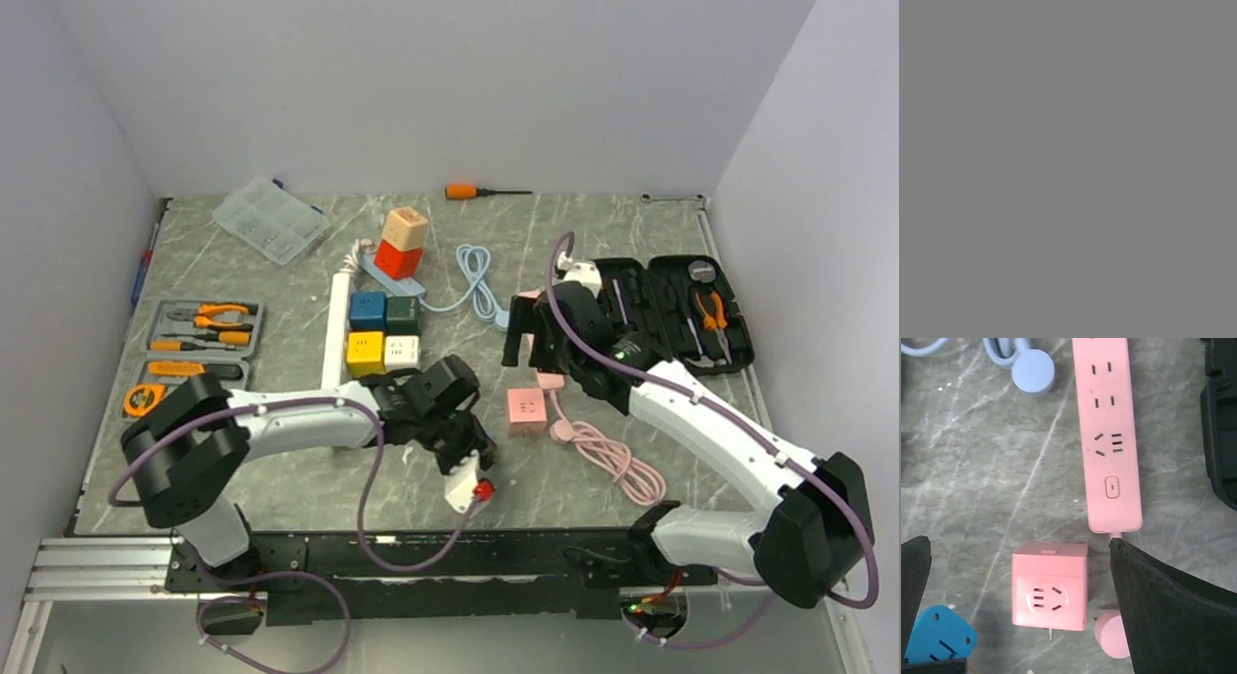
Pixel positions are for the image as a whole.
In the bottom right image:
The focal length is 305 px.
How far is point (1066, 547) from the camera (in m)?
0.268
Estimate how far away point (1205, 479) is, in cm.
26.3
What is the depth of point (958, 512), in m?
0.315
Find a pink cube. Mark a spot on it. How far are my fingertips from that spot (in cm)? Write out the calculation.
Where the fingertips would meet: at (1018, 542), depth ≈ 14.9 cm
Pink cube: at (1051, 584), depth ≈ 23.6 cm
Forward = object depth − fingertip depth = 23.6 − 14.9 = 8.7 cm
Right of the fingertips ≈ 2.2 cm
Down from the fingertips ≈ 4.4 cm
Total distance = √(forward² + right² + down²) = √(8.7² + 2.2² + 4.4²) = 10.0 cm
